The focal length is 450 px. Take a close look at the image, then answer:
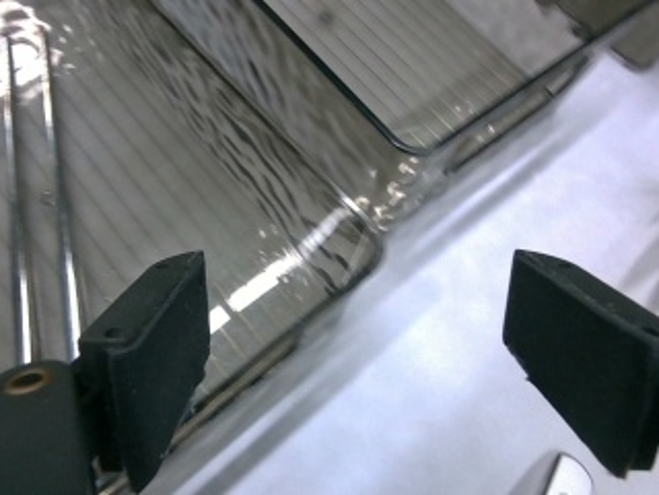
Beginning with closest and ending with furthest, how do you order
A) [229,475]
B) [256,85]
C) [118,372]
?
[118,372], [229,475], [256,85]

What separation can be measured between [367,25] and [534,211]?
147 millimetres

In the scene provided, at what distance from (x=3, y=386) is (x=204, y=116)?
0.510 ft

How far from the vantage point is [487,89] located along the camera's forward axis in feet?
0.853

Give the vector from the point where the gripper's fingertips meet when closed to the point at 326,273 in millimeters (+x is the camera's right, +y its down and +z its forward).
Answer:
(-9, 4, 94)

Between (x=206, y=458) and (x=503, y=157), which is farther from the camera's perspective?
(x=503, y=157)

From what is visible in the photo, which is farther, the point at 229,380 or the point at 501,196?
the point at 501,196

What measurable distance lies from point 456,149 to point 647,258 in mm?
139

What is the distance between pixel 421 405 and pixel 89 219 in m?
0.172

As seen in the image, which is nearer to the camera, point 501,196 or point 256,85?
point 256,85

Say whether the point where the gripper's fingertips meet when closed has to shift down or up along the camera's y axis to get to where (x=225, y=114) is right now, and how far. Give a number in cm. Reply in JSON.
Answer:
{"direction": "up", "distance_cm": 5.9}

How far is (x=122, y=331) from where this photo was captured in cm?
6.7

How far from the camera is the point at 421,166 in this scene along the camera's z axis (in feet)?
0.519

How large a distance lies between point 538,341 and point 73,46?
0.887ft

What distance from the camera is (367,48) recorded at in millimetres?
263

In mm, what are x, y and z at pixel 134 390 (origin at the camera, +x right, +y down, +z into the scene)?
(-29, 21, 65)

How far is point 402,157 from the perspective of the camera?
0.151 meters

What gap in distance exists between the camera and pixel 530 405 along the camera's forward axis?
19.8cm

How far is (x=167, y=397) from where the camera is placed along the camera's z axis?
7.7 centimetres

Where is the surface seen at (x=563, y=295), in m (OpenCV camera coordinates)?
(0.043, 0.009, 0.082)

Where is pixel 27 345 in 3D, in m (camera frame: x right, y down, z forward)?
(-0.124, 0.040, 0.180)

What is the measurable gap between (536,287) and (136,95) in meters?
0.222

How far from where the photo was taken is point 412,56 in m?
0.264

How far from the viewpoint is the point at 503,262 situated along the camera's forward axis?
0.730 feet

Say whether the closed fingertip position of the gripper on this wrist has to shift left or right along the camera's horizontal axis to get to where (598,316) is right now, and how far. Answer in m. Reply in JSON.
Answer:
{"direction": "right", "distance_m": 0.036}

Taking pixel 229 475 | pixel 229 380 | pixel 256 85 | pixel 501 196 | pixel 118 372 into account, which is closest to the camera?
pixel 118 372

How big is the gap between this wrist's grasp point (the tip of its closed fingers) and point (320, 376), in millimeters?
94
